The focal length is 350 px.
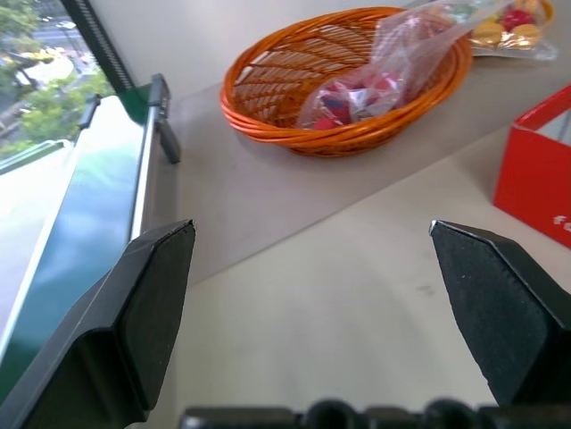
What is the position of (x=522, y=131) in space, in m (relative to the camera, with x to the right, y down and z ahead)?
(0.162, -0.056, 0.236)

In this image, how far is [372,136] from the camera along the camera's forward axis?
1.042 ft

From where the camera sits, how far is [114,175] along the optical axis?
1.147 feet

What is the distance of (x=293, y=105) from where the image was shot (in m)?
0.46

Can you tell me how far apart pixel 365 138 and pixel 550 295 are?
10.65 inches

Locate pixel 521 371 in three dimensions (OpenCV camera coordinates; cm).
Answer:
(4.6, 3.0, 6.6)

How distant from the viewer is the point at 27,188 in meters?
0.51

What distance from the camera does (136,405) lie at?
0.07 meters

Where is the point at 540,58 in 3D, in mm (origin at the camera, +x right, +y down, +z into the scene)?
(300, -182, 405)

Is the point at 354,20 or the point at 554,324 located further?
the point at 354,20

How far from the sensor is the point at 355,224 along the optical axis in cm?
31.9

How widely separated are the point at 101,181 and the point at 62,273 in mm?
114

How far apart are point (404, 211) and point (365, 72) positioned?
15.0 cm

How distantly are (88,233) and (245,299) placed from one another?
5.58 inches

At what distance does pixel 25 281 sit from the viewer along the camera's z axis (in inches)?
10.59

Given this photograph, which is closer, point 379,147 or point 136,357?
point 136,357

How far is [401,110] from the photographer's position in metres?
0.31

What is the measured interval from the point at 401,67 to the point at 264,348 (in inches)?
10.92

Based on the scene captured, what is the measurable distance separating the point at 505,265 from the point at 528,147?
0.21 m

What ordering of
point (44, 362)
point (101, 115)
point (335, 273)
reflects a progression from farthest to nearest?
point (101, 115)
point (335, 273)
point (44, 362)

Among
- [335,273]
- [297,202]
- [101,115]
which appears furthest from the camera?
[101,115]

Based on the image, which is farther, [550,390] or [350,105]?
[350,105]

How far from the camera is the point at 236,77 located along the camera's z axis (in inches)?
17.34
